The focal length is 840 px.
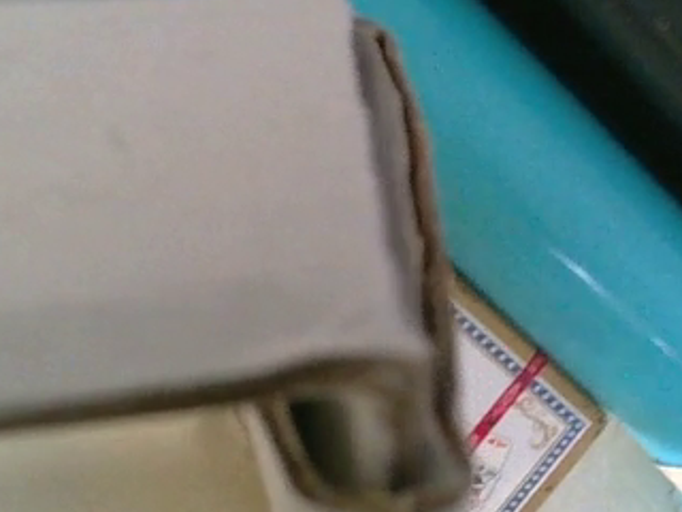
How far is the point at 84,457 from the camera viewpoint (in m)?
0.137

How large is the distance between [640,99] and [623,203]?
17 mm

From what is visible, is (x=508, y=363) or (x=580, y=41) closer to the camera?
(x=580, y=41)

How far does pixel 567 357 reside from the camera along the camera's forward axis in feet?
0.467

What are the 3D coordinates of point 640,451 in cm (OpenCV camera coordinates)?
(6.3, 4.1, 17.4)

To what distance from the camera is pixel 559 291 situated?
0.436 ft

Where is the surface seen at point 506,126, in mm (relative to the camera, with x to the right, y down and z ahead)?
(24, -19, 124)

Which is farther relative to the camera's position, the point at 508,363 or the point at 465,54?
the point at 508,363

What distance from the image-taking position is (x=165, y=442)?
0.454ft

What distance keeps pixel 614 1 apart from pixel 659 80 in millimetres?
13

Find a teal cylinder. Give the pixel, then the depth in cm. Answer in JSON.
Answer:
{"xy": [567, 267], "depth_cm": 13.0}

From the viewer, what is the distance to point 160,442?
13.8cm

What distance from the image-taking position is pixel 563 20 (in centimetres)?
12.0

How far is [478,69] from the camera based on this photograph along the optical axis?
123 mm

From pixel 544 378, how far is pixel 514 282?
22 mm

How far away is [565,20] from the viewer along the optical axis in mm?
120

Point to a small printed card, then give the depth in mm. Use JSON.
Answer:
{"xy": [525, 414], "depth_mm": 146}

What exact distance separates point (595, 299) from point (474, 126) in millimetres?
35
